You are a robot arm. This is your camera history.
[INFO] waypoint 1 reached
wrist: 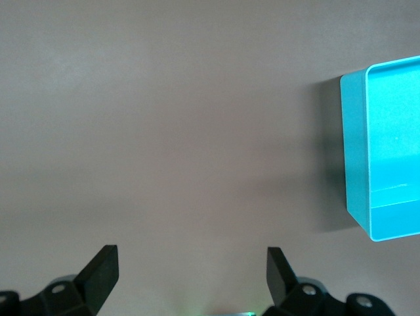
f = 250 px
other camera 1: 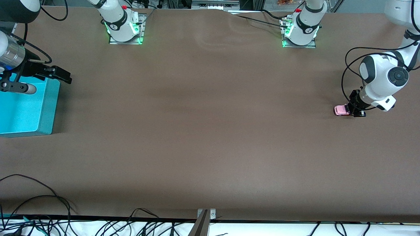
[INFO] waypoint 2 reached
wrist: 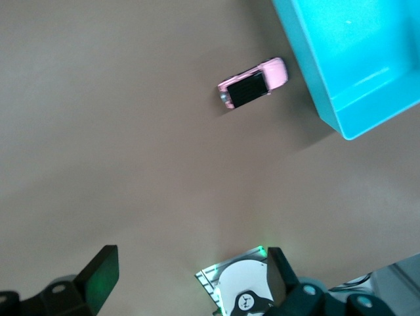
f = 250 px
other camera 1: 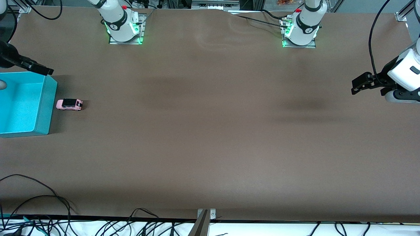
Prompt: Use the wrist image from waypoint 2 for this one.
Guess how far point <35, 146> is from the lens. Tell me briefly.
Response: Its depth is about 19.3 inches.

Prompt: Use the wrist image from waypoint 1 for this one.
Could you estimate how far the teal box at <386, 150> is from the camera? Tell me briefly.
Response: It's about 20.8 inches away.

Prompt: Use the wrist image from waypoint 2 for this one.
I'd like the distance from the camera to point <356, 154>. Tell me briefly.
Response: 22.8 inches.

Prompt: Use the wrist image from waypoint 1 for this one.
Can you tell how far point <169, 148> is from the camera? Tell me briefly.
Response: I'd estimate 20.2 inches.

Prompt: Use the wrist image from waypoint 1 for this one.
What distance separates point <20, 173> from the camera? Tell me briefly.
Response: Roughly 20.4 inches.

